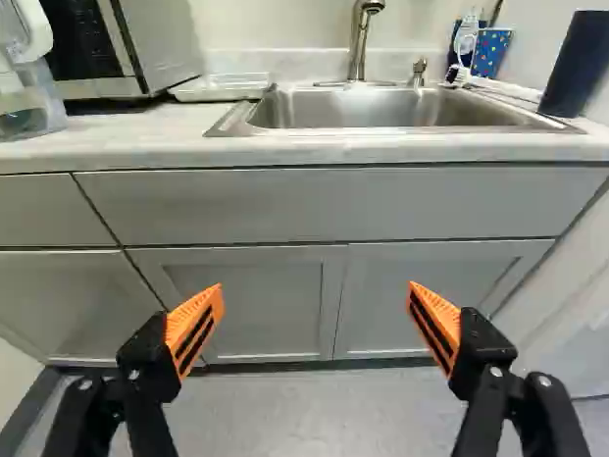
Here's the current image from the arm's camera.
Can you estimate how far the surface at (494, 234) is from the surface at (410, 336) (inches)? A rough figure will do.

16

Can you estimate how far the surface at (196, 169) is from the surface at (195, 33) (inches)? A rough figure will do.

26

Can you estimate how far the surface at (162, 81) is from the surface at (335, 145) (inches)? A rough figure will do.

18

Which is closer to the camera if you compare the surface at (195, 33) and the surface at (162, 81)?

surface at (162, 81)

